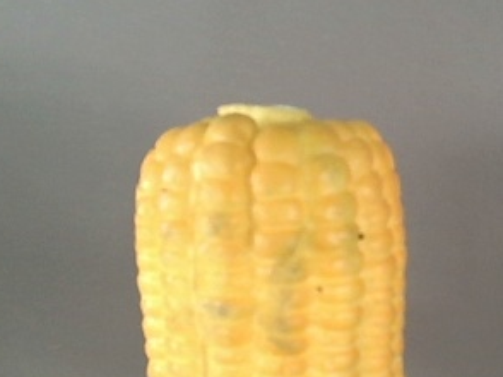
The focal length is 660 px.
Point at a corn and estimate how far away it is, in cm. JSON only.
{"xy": [269, 216], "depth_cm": 10.1}
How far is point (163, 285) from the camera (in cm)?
10.8
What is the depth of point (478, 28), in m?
0.29
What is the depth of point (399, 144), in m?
0.31
